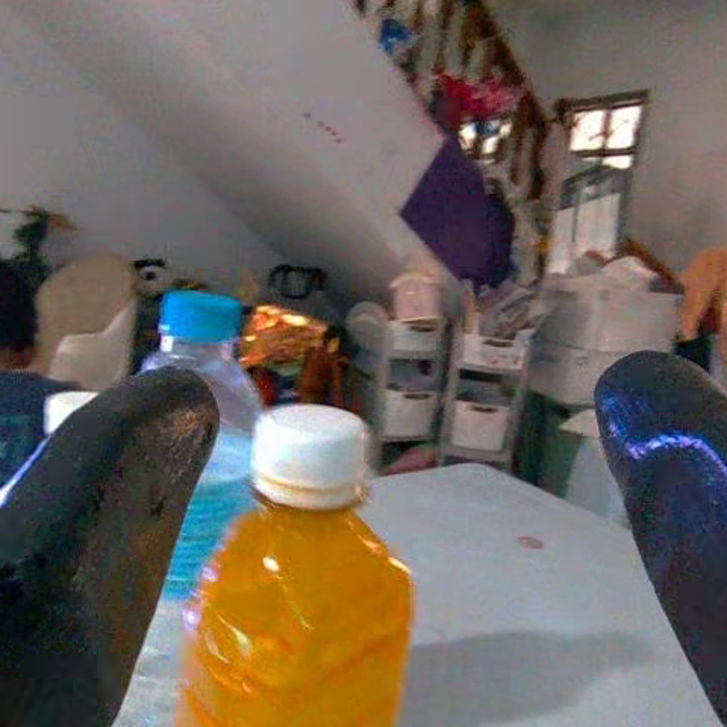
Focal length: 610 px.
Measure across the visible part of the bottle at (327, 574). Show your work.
Physical size ≈ 5.4 cm
Endpoints: (210, 561), (412, 584)
Size in pixels = √((412 - 210)² + (584 - 561)²) = 203 px
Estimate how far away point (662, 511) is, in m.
0.078
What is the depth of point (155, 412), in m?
0.079
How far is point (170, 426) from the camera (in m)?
0.082
